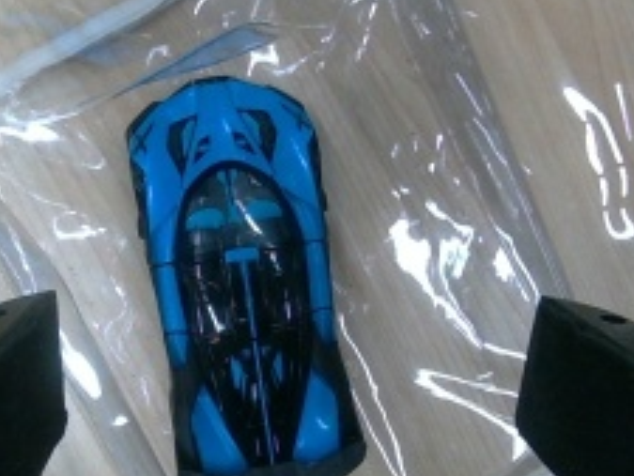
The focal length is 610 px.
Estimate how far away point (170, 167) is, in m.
0.215
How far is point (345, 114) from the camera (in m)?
0.238
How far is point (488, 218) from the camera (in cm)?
24.9
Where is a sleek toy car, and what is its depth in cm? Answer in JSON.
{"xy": [246, 288], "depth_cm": 21.6}
